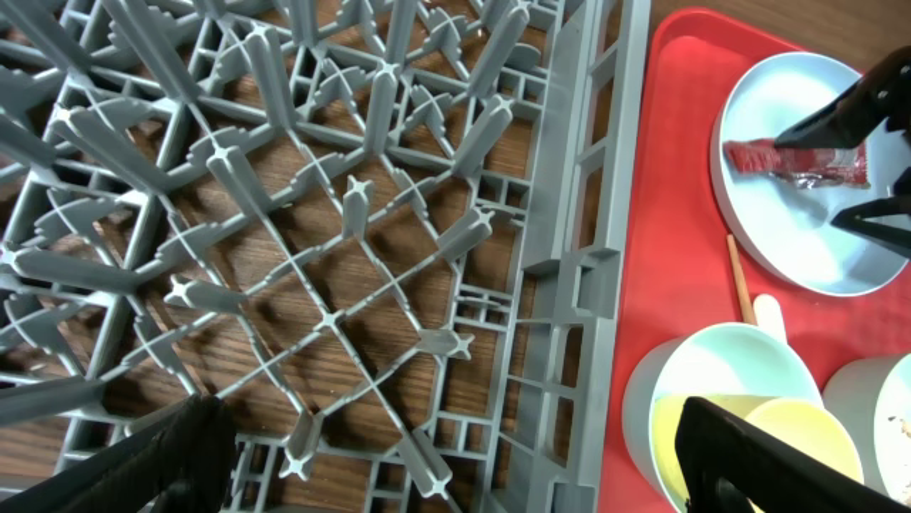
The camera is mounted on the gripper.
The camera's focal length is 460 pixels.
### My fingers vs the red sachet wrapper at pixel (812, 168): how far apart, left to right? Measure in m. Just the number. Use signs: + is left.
-0.265

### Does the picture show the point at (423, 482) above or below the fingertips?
below

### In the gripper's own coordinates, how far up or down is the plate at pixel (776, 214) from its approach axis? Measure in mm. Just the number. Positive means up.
-47

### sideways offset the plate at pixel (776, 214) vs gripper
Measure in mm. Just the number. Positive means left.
-235

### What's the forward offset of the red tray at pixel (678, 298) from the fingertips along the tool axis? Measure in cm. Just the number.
19.8

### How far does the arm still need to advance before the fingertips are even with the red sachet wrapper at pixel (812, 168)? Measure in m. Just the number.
0.266

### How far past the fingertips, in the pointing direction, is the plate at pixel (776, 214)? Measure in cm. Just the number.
24.6

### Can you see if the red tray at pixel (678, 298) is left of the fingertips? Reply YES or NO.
NO

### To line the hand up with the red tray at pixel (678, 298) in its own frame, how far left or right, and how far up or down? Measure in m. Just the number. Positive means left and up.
-0.150, -0.090

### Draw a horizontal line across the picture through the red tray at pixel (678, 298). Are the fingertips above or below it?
below

